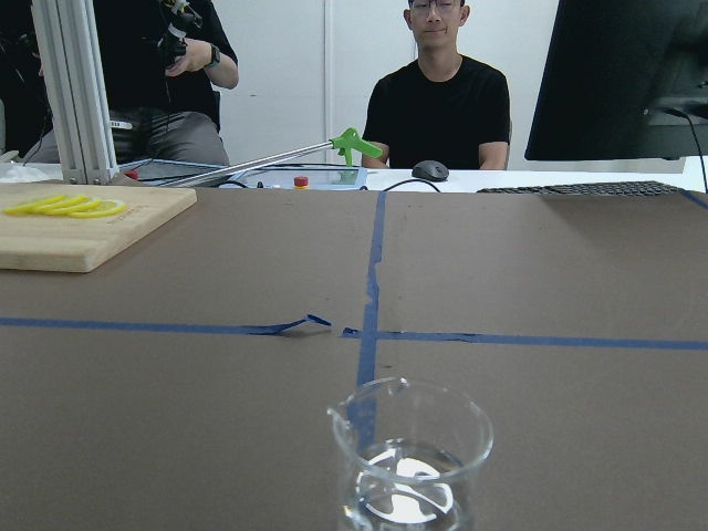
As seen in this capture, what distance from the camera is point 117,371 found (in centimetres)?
29.7

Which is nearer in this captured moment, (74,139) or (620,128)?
(74,139)

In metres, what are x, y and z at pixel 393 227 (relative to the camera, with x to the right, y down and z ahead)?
(0.041, -0.040, 0.558)

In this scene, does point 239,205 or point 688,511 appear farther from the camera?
point 239,205

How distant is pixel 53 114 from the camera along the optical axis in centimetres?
66.4

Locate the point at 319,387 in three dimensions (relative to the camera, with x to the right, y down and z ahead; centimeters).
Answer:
(-2.0, 6.9, 28.4)

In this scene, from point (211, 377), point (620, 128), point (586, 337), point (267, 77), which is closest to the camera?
point (211, 377)

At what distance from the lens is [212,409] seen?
10.45 inches

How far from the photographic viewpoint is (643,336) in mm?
340

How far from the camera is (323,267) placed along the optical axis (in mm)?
450

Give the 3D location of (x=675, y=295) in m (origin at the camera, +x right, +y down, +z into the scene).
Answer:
(0.251, 0.025, 0.401)

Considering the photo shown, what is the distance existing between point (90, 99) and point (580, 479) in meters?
0.687

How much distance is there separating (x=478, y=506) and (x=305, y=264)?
0.923 ft

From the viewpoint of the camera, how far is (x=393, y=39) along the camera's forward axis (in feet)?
7.824

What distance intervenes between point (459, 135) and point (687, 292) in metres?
1.273

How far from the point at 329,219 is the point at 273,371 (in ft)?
1.004

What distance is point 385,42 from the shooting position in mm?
2392

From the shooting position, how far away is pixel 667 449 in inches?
9.48

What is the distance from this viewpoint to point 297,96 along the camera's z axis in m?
2.497

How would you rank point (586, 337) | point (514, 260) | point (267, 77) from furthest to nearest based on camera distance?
1. point (267, 77)
2. point (514, 260)
3. point (586, 337)

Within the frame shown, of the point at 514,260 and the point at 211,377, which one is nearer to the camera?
the point at 211,377

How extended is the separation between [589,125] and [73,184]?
72.5 cm

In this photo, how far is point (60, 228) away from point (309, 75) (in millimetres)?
2159
